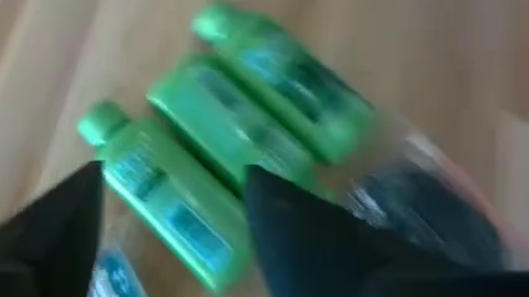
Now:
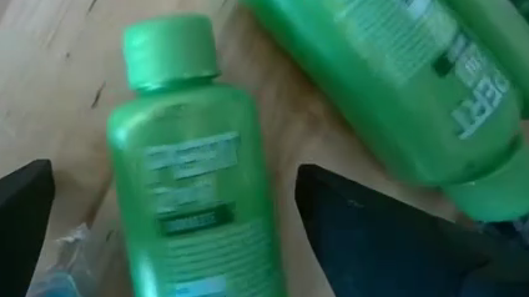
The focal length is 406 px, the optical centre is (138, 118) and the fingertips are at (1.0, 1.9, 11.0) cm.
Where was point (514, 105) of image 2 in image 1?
[305, 152]
